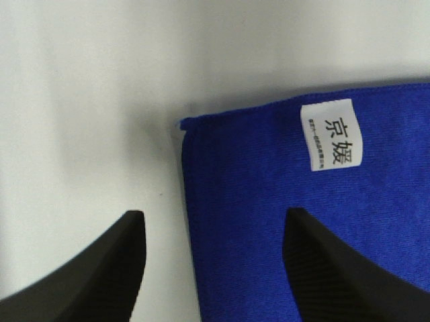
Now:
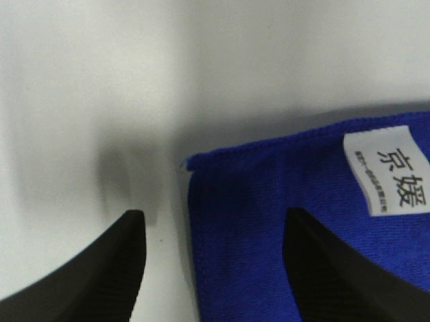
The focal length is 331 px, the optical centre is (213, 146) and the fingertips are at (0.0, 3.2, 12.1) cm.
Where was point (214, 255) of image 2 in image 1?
[203, 205]
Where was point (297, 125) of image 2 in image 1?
[266, 98]
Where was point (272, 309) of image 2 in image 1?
[250, 251]
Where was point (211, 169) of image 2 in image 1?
[199, 130]
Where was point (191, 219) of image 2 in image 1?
[184, 173]
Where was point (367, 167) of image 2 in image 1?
[315, 133]
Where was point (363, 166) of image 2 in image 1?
[313, 132]
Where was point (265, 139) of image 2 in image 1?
[240, 108]
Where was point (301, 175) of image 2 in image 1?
[270, 139]
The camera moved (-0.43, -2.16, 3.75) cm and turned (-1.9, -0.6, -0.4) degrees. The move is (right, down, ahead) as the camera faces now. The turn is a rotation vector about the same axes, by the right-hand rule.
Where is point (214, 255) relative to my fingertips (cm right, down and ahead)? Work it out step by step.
Same point in image 1: (203, 205)
Lens distortion: small
Without the rotation = (203, 205) rotated by (1.9, 0.6, 0.4) degrees = (206, 194)
Parallax in y = 194 - 255 = -61 px
Pixels from centre = 194 - 146 = 48 px
Depth = (focal length × move down - pixels from centre × move ahead) / parallax = (331 × (-2.16) - 48 × 3.75) / (-61) = (-714.96 - 180) / (-61) = -894.96 / (-61) = 14.7 cm
Right of the camera = (x - centre x) × depth / focal length = (214 - 213) × 14.7 / 331 = 0.0 cm
Down from the camera = (y - centre y) × depth / focal length = (255 - 146) × 14.7 / 331 = 4.8 cm
From the fingertips = (right, down, depth) - fingertips = (0.0, 4.8, 14.7) - (0.0, 3.2, 12.1) = (0.0, 1.6, 2.6) cm
If I closed now, would that point be between the fingertips? no
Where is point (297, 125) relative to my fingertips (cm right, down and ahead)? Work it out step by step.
Same point in image 1: (266, 98)
Lens distortion: small
Without the rotation = (266, 98) rotated by (1.9, 0.6, 0.4) degrees = (270, 87)
Parallax in y = 87 - 125 = -38 px
Pixels from centre = 87 - 146 = -59 px
Depth = (focal length × move down - pixels from centre × move ahead) / parallax = (331 × (-2.16) - (-59) × 3.75) / (-38) = (-714.96 - (-221.25)) / (-38) = -493.71 / (-38) = 13.0 cm
Right of the camera = (x - centre x) × depth / focal length = (297 - 213) × 13.0 / 331 = 3.3 cm
Down from the camera = (y - centre y) × depth / focal length = (125 - 146) × 13.0 / 331 = -0.8 cm
From the fingertips = (right, down, depth) - fingertips = (3.3, -0.8, 13.0) - (0.0, 3.2, 12.1) = (3.3, -4.0, 0.9) cm
If I closed now, would that point be between the fingertips? no
